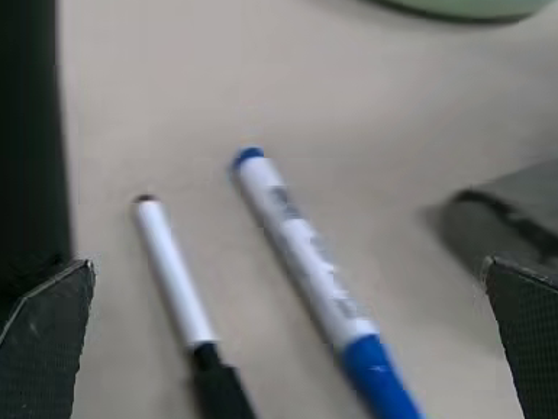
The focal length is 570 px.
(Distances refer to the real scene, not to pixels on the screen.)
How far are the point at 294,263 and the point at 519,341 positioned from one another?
7.9cm

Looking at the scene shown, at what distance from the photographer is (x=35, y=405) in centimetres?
7.1

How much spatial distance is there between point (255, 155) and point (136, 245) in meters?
0.051

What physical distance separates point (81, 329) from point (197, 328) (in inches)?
1.77

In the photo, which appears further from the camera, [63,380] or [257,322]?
[257,322]

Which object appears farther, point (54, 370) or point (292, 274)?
point (292, 274)

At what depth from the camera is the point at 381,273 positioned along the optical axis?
0.578 feet

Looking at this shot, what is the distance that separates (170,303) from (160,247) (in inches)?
0.66

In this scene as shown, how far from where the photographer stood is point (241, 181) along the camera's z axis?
191 millimetres

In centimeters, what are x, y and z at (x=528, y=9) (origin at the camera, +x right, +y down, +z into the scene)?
(13.5, -10.9, 32.3)

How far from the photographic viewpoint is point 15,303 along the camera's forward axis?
2.84 inches

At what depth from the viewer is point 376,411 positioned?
0.448 feet

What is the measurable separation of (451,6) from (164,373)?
25.7 cm

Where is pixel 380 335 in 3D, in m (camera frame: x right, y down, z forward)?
(0.028, 0.035, 0.159)

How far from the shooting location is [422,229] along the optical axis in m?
0.193

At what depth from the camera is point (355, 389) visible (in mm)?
145

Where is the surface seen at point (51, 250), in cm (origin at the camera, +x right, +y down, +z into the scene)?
(-5.3, 1.0, 13.0)

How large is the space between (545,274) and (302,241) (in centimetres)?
8.4

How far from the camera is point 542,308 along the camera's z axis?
0.281 ft

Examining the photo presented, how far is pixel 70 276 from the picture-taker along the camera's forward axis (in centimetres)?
9.0
